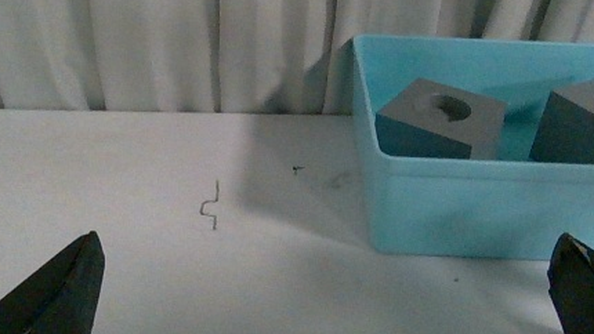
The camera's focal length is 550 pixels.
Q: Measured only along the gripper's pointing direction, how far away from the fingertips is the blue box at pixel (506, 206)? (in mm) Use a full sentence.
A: The fingertips would draw level with the blue box at pixel (506, 206) after a forward move of 257 mm.
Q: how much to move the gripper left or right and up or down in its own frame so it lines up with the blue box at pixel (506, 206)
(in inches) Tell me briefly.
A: Move the gripper 7 in right and 8 in down.
